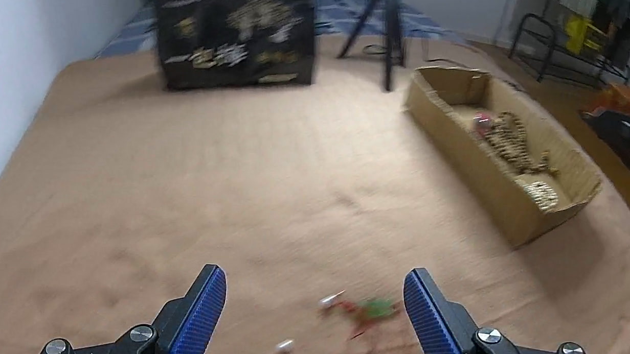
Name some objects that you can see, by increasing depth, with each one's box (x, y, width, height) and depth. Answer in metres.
- beige beaded bracelet: [521, 181, 38, 30]; 0.311 m
- cardboard box: [406, 67, 195, 180]; 0.431 m

